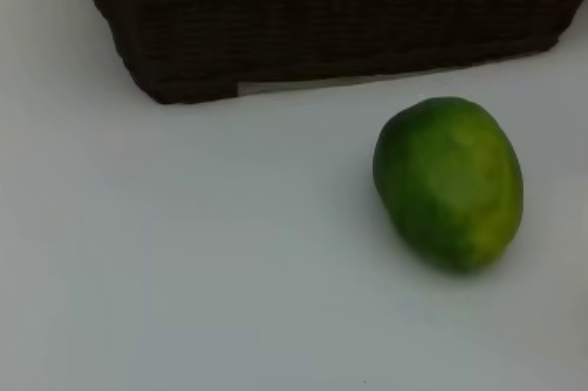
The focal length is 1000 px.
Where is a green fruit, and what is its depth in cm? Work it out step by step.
Pixel: (449, 183)
Edges: (413, 107), (491, 264)
Apparent span = √((491 − 413)² + (264 − 107)²) = 175 px
Real span ≈ 8.0 cm
Depth = focal length × real span / apparent span = 1000 × 8.0 / 175 = 45.7 cm
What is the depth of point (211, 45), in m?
0.497
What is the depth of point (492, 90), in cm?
54.8
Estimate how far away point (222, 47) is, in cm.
50.0
